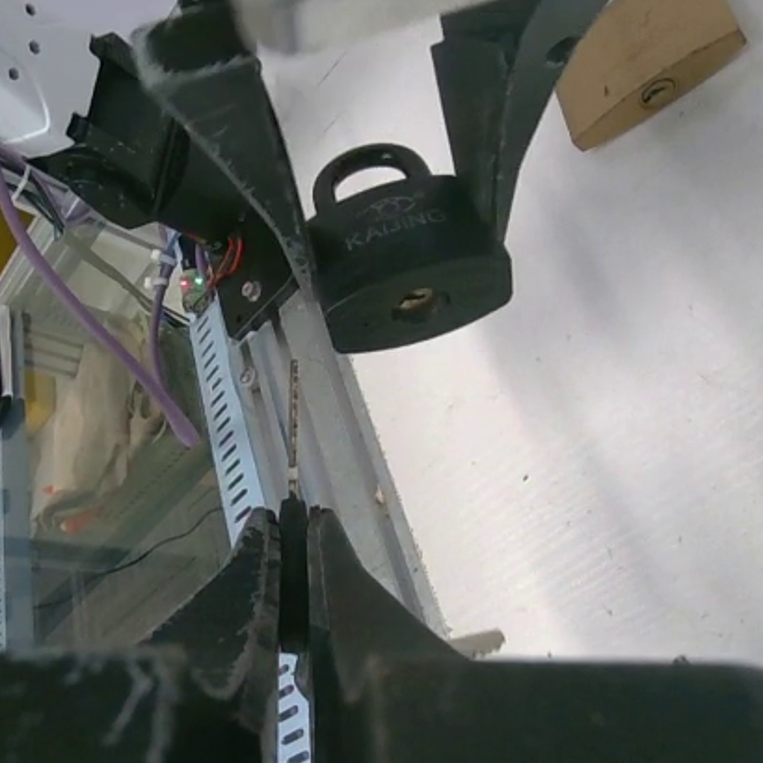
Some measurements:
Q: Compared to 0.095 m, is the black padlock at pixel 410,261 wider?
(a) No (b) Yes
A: a
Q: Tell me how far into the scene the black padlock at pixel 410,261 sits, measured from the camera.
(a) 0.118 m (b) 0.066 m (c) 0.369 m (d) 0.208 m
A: d
